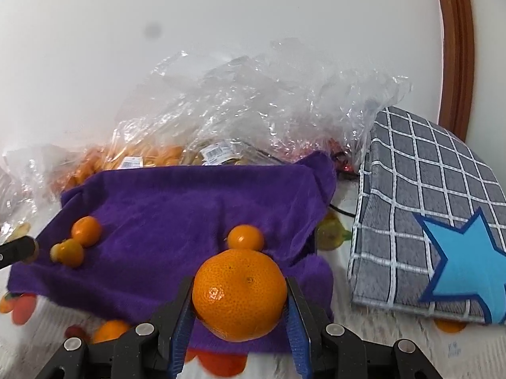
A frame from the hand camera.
How wide does the hand have to open to take the large orange mandarin @ (238, 286)?
about 4 centimeters
Can you tell how far the purple towel @ (165, 219) is from the camera?
about 29 centimeters
Estimate the true distance between the large orange mandarin @ (238, 286) and the purple towel @ (165, 219).
about 22 centimeters
